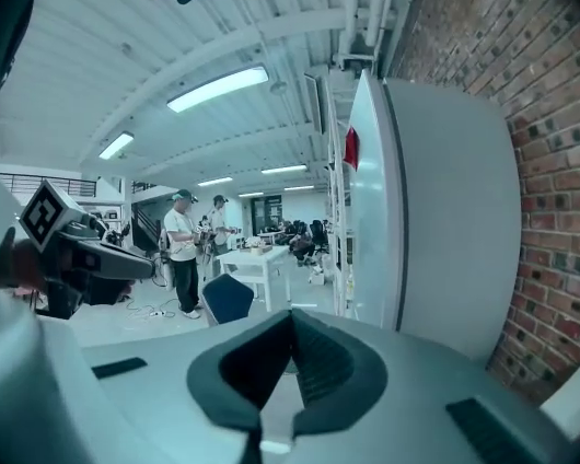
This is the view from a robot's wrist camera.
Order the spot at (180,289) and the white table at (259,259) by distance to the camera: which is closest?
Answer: the white table at (259,259)
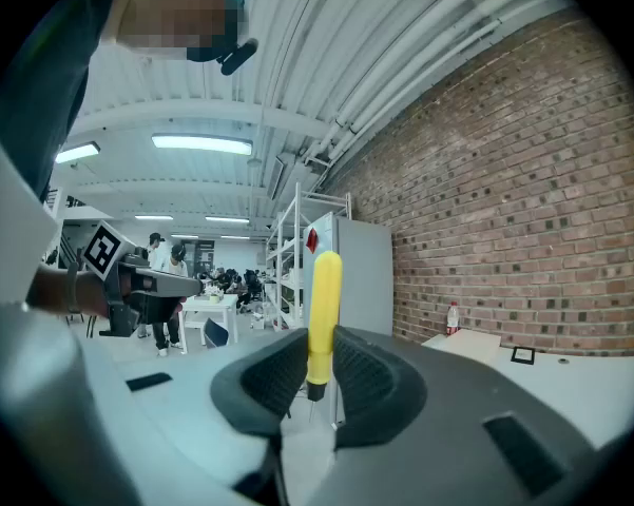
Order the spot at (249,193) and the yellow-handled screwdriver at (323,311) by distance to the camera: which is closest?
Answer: the yellow-handled screwdriver at (323,311)
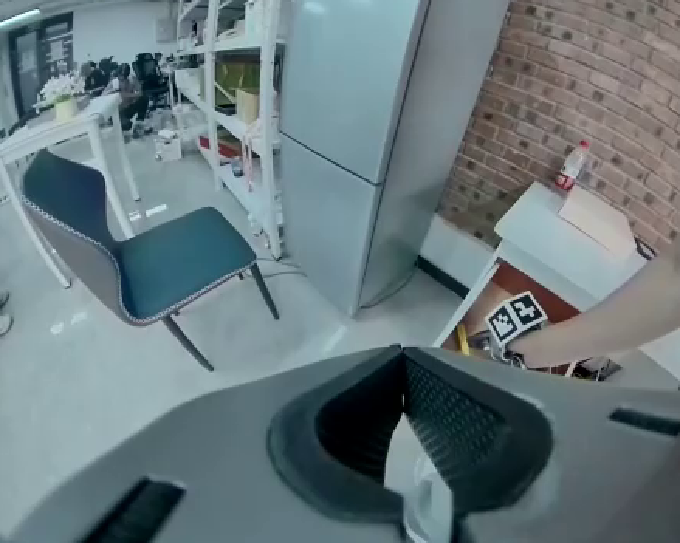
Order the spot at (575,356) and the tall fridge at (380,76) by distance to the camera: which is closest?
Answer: the spot at (575,356)
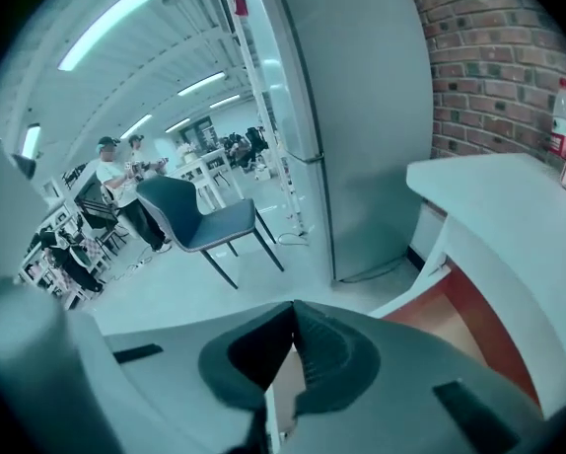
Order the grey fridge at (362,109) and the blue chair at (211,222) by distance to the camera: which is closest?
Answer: the grey fridge
